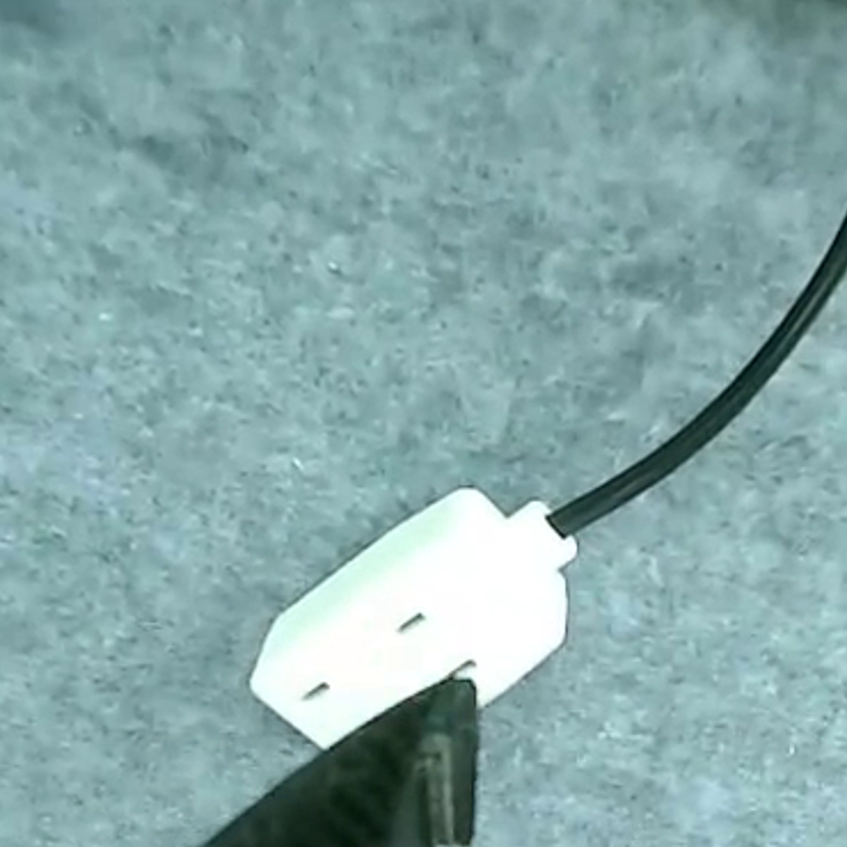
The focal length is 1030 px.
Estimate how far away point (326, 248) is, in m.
0.162
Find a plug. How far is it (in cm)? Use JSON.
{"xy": [456, 594], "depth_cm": 16.4}
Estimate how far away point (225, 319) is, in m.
0.167
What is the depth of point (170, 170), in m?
0.158
